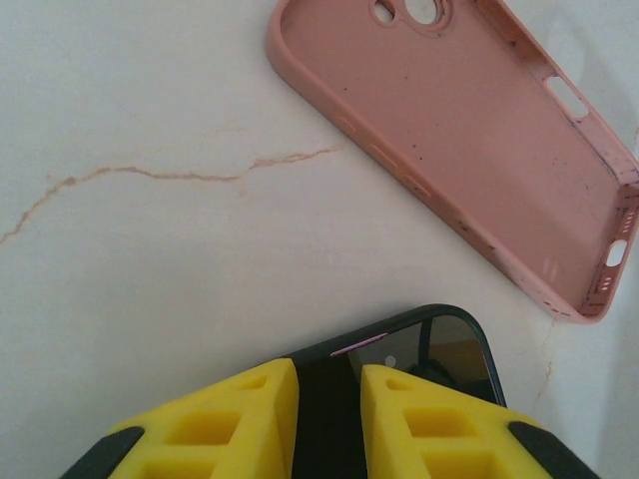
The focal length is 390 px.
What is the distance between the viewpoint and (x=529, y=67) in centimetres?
14.6

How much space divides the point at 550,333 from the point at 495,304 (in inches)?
1.09

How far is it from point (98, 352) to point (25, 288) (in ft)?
0.07

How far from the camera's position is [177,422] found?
65mm

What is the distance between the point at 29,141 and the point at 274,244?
2.40 inches

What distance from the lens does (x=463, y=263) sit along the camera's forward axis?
12.9 centimetres

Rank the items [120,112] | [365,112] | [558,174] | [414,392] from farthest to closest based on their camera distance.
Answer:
[558,174] → [365,112] → [120,112] → [414,392]

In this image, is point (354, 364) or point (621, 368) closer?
point (354, 364)

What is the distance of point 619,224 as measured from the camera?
157mm

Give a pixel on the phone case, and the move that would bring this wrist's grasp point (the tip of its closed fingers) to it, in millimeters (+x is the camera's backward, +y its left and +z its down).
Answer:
(479, 129), offset (-42, -54, -73)

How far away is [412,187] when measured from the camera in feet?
0.40

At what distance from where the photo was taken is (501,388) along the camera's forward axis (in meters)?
0.12

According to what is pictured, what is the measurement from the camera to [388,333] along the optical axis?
10.6cm

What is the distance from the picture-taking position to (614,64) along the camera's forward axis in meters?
0.17

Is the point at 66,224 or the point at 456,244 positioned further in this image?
the point at 456,244

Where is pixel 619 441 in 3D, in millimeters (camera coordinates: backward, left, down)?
(-147, -113, 76)

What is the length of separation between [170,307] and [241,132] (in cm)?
4.9

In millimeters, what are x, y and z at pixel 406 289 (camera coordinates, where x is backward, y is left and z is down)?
(-120, -26, 16)
